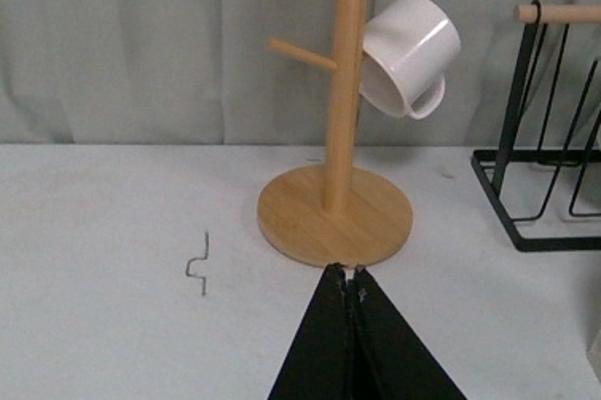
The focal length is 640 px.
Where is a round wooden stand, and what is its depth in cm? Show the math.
Position in the image: (359, 236)
Edge pixels: (259, 215), (412, 215)
Span in the image = 412 - 259 = 153 px
Actual span ~ 12.5 cm
Depth = focal length * actual span / span in the image = 640 * 12.5 / 153 = 52.3 cm
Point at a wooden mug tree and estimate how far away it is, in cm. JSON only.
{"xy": [333, 212], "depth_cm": 51.6}
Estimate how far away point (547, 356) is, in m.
0.419
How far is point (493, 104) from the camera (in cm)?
60.1
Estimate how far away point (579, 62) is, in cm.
54.7
